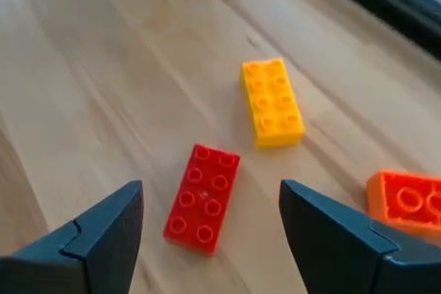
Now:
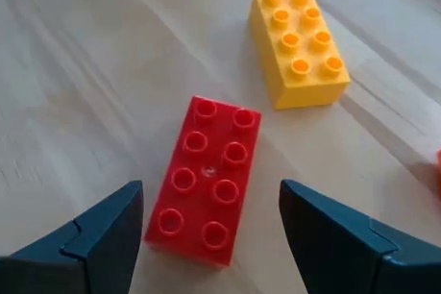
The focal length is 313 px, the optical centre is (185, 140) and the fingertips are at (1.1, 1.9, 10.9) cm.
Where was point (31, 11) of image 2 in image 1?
[86, 75]
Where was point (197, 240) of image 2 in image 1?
[194, 237]
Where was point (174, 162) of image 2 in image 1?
[181, 188]
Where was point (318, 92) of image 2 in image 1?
[281, 139]
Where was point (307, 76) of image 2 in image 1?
[272, 128]
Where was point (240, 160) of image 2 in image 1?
[223, 188]
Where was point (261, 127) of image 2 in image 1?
[240, 165]
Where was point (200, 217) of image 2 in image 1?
[196, 223]
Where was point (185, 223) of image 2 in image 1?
[187, 226]
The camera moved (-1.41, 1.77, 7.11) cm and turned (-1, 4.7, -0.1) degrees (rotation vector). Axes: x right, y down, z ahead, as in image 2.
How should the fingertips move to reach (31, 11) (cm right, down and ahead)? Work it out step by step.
Same point in image 1: (86, 75)
Lens distortion: small
With the camera's turn undone = (86, 75) rotated by (1, -4.7, 0.1) degrees = (57, 67)
Parallax in y = 67 - 11 = 56 px
Pixels from centre = 67 - 140 = -73 px
Depth = (focal length * move down - pixels from centre * move ahead) / parallax = (313 * 1.77 - (-73) * 7.11) / 56 = (554.01 - (-519.03)) / 56 = 1073.04 / 56 = 19.2 cm
Right of the camera ~ -9.5 cm
Down from the camera ~ -8.0 cm
From the fingertips = (right, down, depth) - fingertips = (-9.5, -8.0, 19.2) - (1.1, 1.9, 10.9) = (-10.6, -9.9, 8.3) cm
Would the fingertips close on that exact spot? no
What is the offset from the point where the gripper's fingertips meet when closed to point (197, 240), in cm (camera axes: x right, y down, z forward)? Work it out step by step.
Same point in image 1: (194, 237)
Lens distortion: small
With the camera's turn undone = (194, 237) rotated by (1, -4.7, 0.1) degrees = (168, 231)
Parallax in x = 168 - 197 = -29 px
Pixels from centre = 168 - 185 = -17 px
Depth = (focal length * move right - pixels from centre * move ahead) / parallax = (313 * (-1.41) - (-17) * 7.11) / (-29) = (-441.33 - (-120.87)) / (-29) = -320.46 / (-29) = 11.1 cm
Right of the camera = (x - centre x) * depth / focal length = (197 - 185) * 11.1 / 313 = 0.4 cm
Down from the camera = (y - centre y) * depth / focal length = (240 - 140) * 11.1 / 313 = 3.5 cm
From the fingertips = (right, down, depth) - fingertips = (0.4, 3.5, 11.1) - (1.1, 1.9, 10.9) = (-0.7, 1.6, 0.2) cm
Would the fingertips close on that exact spot? maybe
